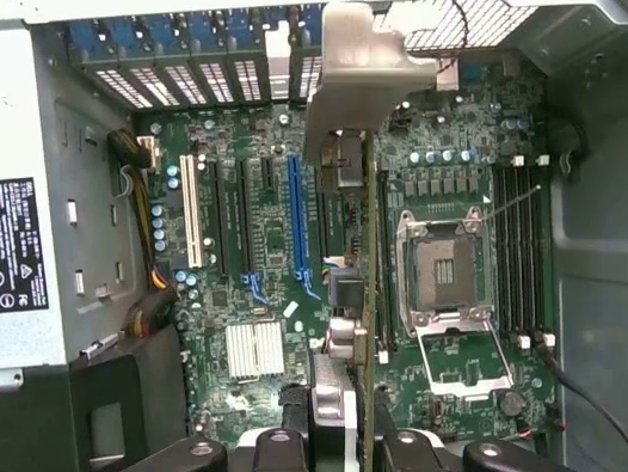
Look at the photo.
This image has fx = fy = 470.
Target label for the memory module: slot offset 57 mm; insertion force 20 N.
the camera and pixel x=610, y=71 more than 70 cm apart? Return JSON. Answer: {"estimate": false}
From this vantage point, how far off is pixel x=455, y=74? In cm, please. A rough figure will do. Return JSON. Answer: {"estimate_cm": 35}
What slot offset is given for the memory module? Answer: The slot offset given is 57 mm.
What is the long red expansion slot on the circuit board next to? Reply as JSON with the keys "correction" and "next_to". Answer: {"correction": "the long coloured slot is blue, not red", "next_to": "black expansion slots"}
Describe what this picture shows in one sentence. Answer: It shows the inside of an open computer case from above, with a green motherboard, expansion slots, an empty processor socket and parts of a gripper reaching in from the bottom edge.
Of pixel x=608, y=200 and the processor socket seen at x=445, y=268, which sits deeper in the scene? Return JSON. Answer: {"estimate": "processor socket seen at x=445, y=268"}
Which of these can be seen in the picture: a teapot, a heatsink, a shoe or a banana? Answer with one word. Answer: Heatsink
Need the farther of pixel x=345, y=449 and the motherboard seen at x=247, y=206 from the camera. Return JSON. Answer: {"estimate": "motherboard seen at x=247, y=206"}
